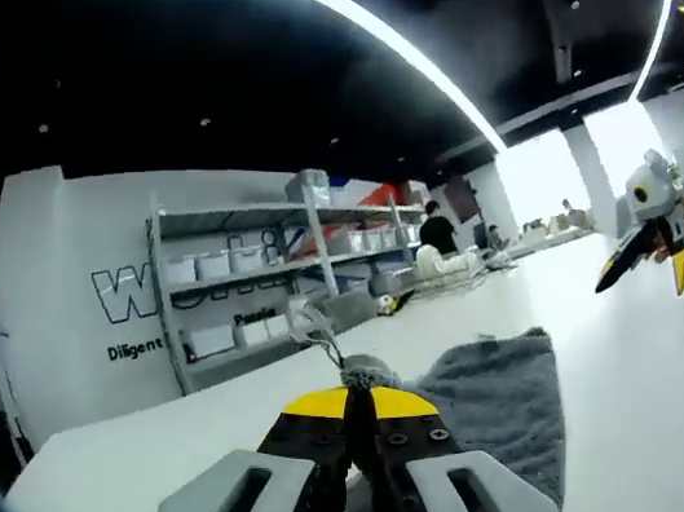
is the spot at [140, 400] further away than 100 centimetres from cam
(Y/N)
Y

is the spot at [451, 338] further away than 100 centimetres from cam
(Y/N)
N

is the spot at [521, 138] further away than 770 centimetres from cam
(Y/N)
N

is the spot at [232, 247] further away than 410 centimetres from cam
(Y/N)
N

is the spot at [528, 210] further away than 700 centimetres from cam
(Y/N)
N

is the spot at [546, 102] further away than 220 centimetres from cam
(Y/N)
Y

